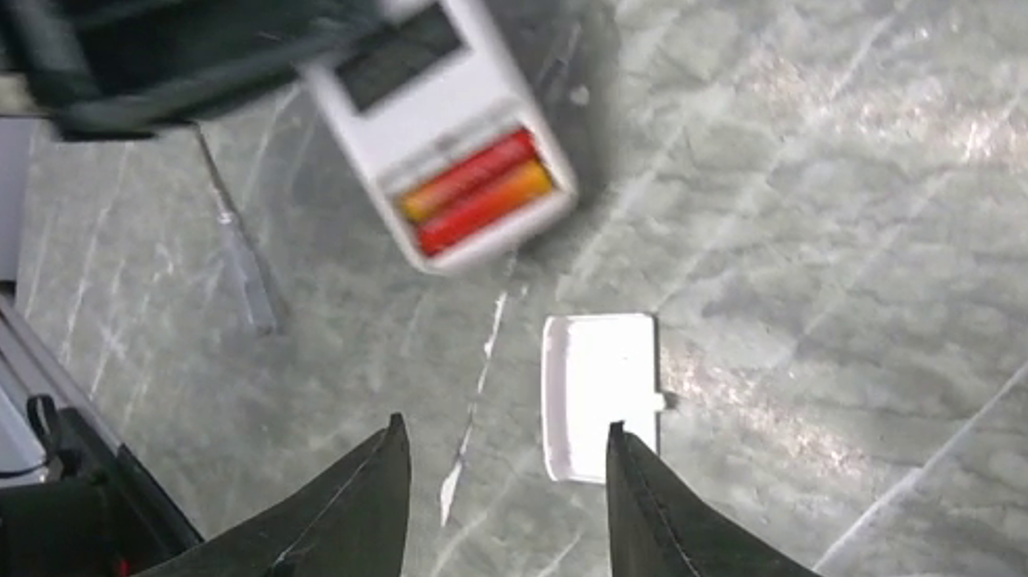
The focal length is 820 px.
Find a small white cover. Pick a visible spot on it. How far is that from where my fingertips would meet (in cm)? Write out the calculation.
Where the fingertips would meet: pixel (503, 448), depth ≈ 14.9 cm
Small white cover: pixel (598, 360), depth ≈ 23.9 cm
Ahead = object depth - fingertip depth = 23.9 - 14.9 = 9.0 cm
Right of the fingertips ≈ 2.4 cm
Down from the fingertips ≈ -1.4 cm
Distance = √(ahead² + right² + down²) = √(9.0² + 2.4² + (-1.4)²) = 9.4 cm
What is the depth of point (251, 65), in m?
0.225
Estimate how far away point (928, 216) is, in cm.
17.9
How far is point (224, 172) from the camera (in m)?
0.397
